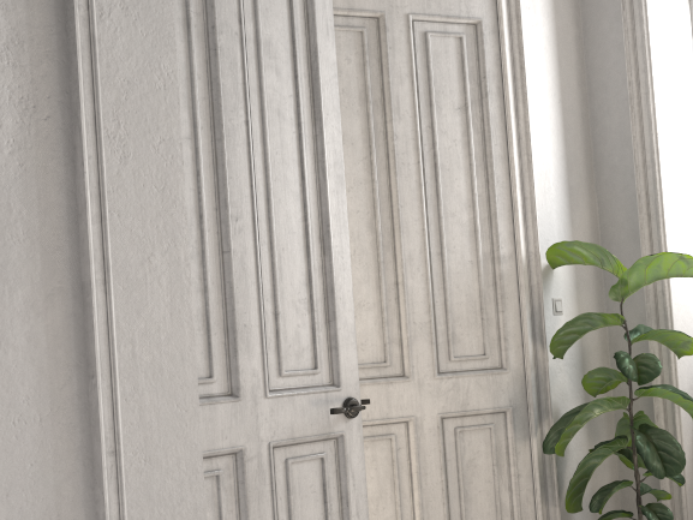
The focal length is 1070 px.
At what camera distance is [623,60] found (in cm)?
530

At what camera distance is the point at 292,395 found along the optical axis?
3.80 m

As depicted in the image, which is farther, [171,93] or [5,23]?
[171,93]

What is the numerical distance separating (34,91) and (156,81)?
0.45m

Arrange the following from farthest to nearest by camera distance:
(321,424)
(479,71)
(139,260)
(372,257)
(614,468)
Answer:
(614,468), (479,71), (372,257), (321,424), (139,260)

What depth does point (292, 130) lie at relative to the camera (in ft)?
13.1

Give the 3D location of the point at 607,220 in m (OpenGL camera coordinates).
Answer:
(1.31, 0.20, -5.35)

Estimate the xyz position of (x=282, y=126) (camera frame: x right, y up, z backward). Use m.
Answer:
(-0.23, 0.49, -3.95)

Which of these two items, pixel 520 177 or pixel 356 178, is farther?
pixel 520 177

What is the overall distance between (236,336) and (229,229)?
0.37m

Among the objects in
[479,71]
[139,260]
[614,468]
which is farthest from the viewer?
[614,468]

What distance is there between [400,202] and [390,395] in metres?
0.84

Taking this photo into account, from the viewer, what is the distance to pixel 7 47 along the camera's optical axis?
10.3 ft

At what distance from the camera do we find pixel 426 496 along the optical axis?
4562 millimetres

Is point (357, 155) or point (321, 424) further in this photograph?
point (357, 155)

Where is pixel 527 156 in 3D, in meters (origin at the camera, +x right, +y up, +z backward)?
(0.84, 0.48, -4.94)

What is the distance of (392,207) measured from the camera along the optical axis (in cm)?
467

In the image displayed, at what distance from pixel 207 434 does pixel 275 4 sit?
1.61m

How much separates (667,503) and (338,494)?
195cm

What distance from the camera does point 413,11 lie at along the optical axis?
4795 mm

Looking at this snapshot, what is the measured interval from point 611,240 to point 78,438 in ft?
10.2

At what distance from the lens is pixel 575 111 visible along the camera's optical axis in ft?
17.5

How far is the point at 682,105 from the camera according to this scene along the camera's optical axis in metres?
5.39
